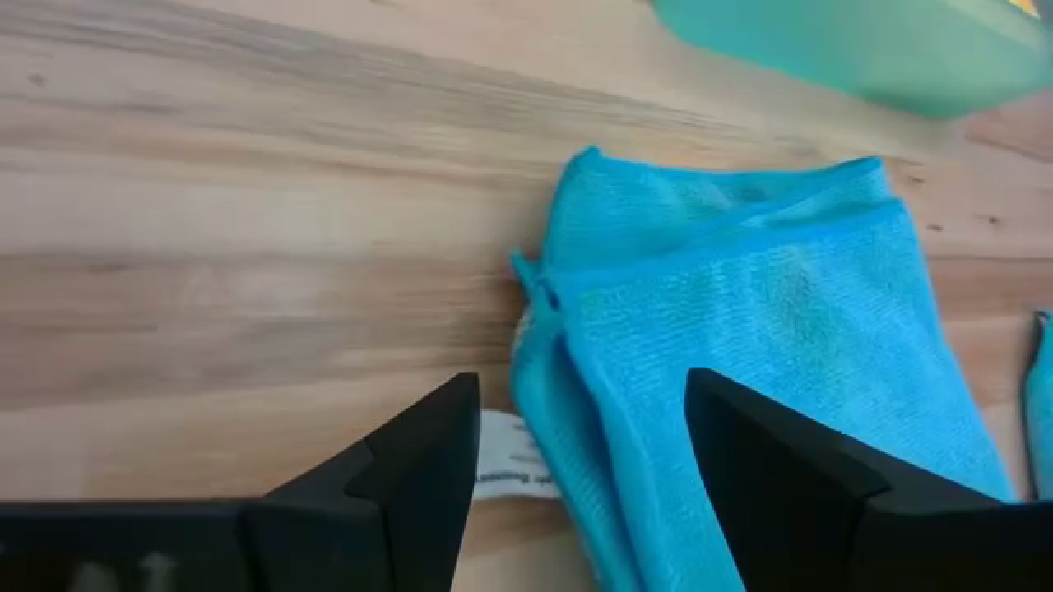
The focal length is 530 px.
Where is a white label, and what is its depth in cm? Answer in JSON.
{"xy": [514, 474], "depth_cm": 12.9}
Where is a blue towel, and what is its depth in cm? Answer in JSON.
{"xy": [744, 273], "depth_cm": 16.5}
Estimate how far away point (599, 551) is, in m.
0.128
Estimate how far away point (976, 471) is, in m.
0.206
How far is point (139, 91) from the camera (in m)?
0.109
